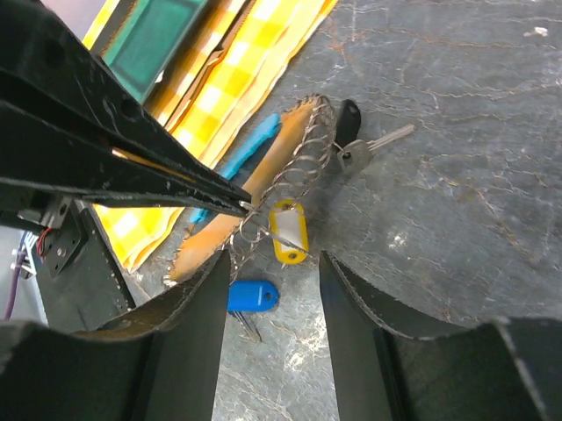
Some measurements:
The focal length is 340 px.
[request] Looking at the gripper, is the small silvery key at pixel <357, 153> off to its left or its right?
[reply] right
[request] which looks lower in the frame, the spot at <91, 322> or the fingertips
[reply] The spot at <91, 322>.
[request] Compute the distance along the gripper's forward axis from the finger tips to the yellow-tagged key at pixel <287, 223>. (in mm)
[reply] 48
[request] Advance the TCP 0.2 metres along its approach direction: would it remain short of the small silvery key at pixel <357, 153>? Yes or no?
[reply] No.
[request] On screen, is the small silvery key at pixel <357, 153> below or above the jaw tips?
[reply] Above.
